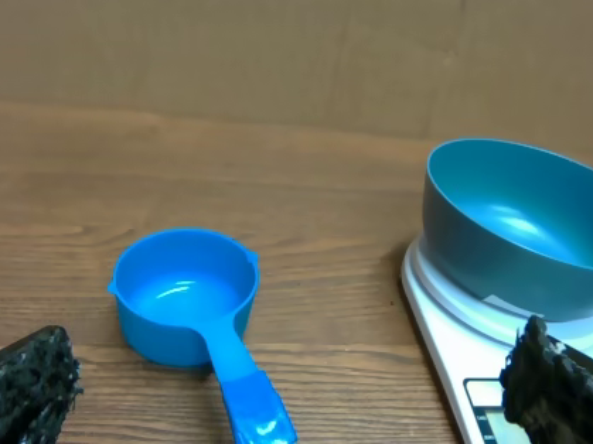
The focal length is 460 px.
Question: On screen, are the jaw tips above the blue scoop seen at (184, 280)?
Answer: no

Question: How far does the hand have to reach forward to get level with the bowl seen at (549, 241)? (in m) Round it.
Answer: approx. 0.25 meters

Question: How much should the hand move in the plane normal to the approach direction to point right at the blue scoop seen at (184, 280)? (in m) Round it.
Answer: 0.08 meters left / 0.13 meters down

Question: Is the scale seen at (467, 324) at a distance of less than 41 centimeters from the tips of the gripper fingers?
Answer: yes

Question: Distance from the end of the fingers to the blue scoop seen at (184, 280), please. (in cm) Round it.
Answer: approx. 24 centimeters

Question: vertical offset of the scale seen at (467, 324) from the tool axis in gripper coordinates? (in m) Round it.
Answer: 0.15 meters down

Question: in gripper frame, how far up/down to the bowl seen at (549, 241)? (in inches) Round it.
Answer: 5 inches down

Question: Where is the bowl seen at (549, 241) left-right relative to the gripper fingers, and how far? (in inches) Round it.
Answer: 8 inches right

